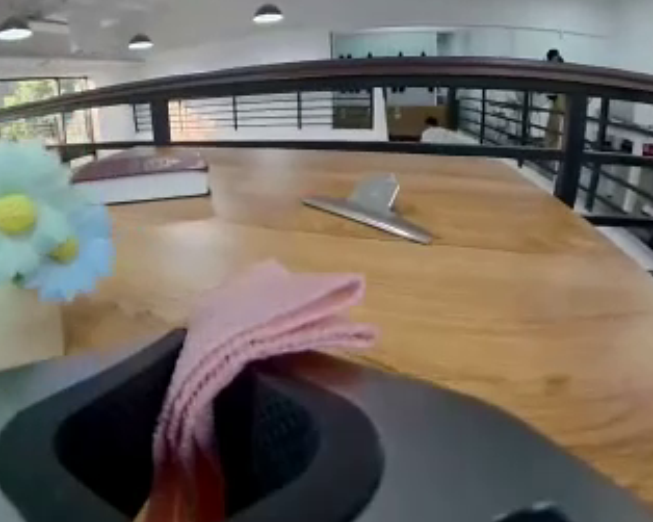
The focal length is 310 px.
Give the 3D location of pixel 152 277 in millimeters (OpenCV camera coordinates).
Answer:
(-151, 21, 256)

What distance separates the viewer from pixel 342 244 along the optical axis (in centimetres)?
34.7

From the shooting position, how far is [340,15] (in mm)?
4736

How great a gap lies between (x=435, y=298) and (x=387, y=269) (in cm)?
5.3

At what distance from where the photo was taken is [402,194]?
496 millimetres

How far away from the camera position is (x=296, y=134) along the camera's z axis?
5823 mm

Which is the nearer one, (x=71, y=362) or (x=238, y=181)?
(x=71, y=362)

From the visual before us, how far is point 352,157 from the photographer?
2.321ft

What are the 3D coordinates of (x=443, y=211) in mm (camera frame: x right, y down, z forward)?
(159, -61, 443)

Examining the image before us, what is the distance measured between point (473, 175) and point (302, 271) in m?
0.457

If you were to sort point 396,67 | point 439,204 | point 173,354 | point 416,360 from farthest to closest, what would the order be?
point 396,67
point 439,204
point 416,360
point 173,354

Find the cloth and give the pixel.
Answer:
(242, 342)

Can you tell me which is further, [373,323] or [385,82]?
[385,82]

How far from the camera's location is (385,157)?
71.9 centimetres

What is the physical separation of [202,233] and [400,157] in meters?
0.530

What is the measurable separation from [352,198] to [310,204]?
0.184ft

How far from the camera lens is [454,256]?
337 mm

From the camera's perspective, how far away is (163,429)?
0.088 metres
